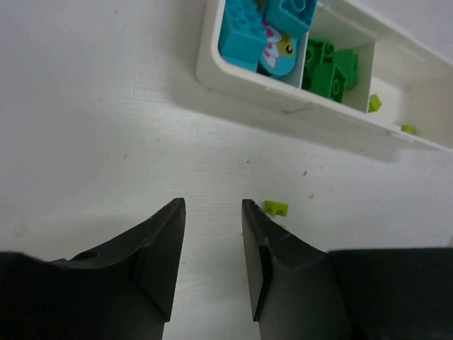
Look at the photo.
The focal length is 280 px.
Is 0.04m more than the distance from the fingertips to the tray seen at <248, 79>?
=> no
